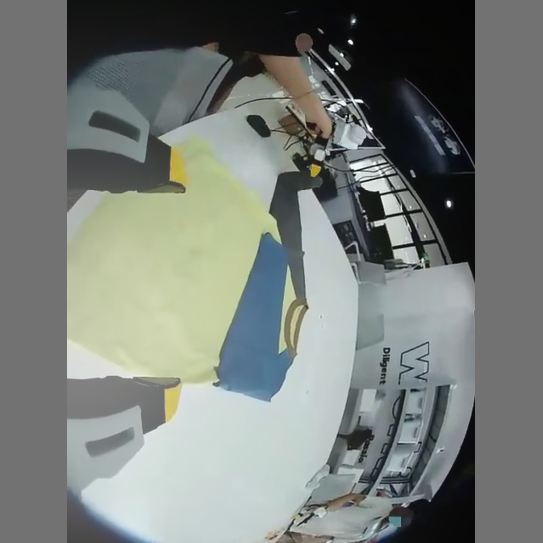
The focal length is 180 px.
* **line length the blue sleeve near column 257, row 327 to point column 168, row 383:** 221mm
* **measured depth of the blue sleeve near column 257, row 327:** 298mm
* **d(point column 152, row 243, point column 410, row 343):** 2822mm
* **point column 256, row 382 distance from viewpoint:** 267mm
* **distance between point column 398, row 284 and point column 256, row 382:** 2643mm
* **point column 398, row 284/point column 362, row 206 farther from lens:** Point column 362, row 206
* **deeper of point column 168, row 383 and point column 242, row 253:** Point column 242, row 253
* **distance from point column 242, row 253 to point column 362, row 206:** 3035mm
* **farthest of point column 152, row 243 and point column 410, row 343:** Point column 410, row 343
